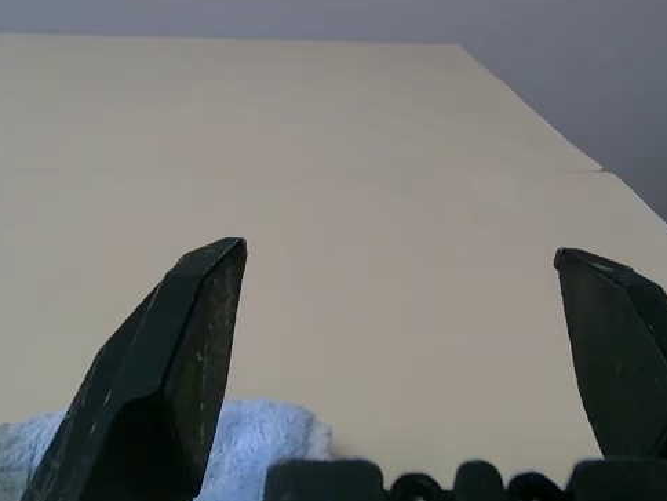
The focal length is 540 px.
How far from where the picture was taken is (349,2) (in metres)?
0.911

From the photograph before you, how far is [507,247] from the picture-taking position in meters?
0.317

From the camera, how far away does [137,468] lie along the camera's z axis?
0.251ft

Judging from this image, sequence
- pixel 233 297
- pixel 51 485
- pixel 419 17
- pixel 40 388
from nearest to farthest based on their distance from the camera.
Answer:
pixel 51 485 → pixel 233 297 → pixel 40 388 → pixel 419 17

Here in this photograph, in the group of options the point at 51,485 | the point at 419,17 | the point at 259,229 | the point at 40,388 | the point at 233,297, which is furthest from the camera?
the point at 419,17

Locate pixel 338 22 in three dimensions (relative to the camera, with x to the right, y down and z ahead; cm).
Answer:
(0.8, -39.7, 92.5)

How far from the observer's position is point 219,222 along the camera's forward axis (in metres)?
0.356

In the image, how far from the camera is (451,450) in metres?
0.204

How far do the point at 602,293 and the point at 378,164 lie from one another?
13.25 inches

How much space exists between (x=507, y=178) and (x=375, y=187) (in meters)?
0.101

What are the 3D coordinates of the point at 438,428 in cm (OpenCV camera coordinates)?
(4.1, 6.9, 21.2)

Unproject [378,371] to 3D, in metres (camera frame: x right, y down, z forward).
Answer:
(0.020, 0.053, 0.239)

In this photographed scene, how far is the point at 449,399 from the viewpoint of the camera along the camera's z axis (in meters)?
0.223

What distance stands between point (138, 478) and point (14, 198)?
0.382 metres

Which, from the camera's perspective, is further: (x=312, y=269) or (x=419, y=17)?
(x=419, y=17)

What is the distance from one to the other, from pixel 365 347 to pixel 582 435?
9.7 cm

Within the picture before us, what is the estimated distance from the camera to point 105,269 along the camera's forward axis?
314 mm

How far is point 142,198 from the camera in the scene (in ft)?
1.284

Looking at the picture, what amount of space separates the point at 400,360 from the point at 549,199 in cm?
19.4

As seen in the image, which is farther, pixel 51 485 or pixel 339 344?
pixel 339 344

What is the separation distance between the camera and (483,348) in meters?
0.247

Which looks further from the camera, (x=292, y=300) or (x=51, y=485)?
(x=292, y=300)

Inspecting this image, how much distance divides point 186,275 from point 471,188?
32.1 cm
